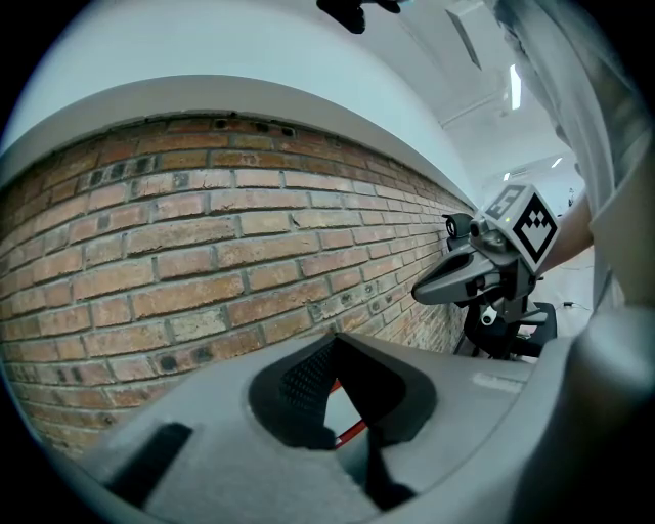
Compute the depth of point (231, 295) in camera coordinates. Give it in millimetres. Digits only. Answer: 270
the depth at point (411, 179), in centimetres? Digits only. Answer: 79.4
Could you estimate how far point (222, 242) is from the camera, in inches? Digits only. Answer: 10.7
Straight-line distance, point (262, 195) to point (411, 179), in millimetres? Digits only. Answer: 861
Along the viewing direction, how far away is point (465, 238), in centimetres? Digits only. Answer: 81.3
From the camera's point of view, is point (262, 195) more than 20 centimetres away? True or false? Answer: True.
